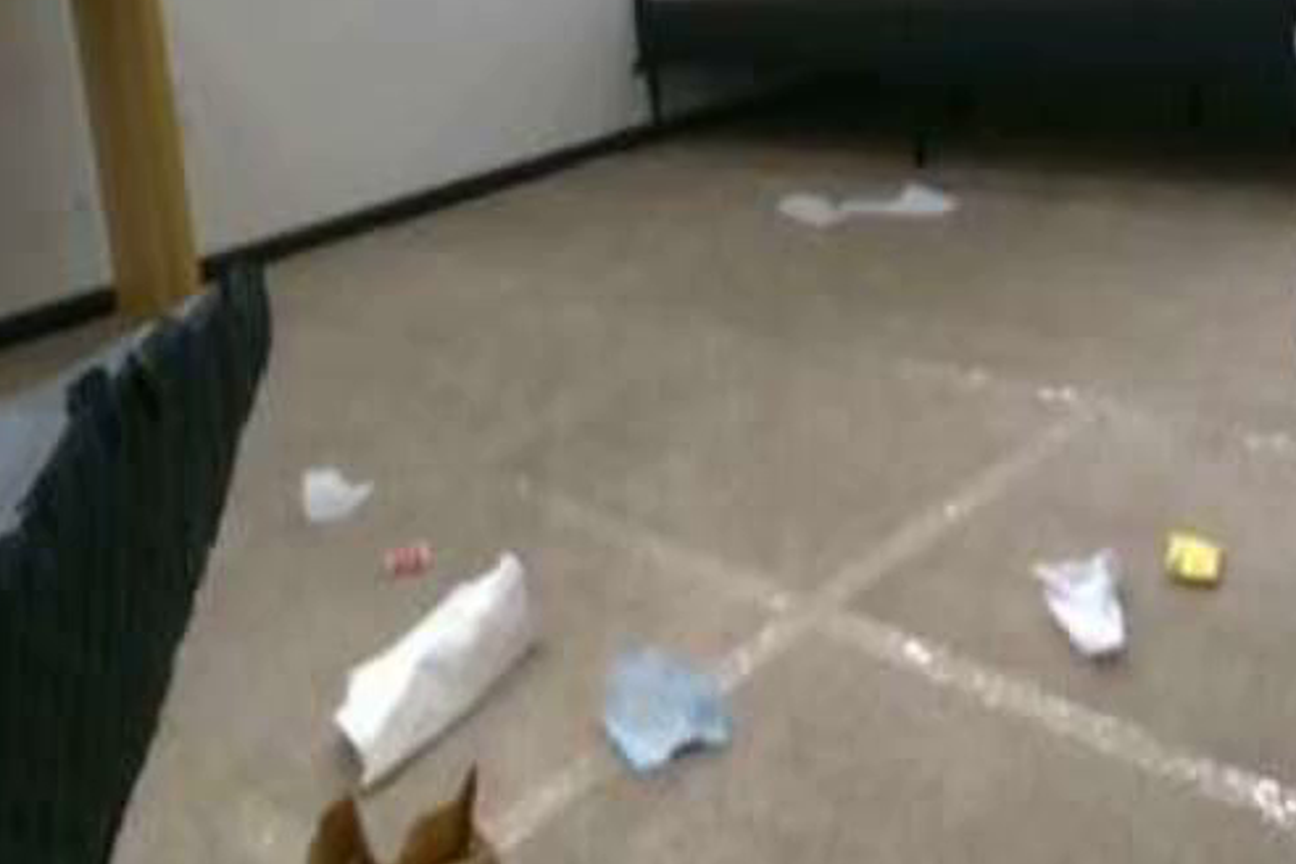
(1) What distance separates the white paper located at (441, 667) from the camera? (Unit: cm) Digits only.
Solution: 122.6
